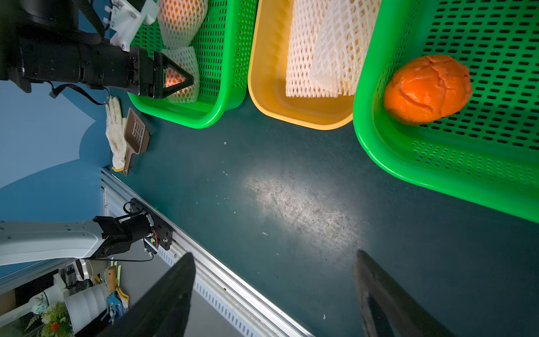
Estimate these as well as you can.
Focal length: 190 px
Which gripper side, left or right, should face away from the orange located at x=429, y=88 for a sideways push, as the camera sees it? left
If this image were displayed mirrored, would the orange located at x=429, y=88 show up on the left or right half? left
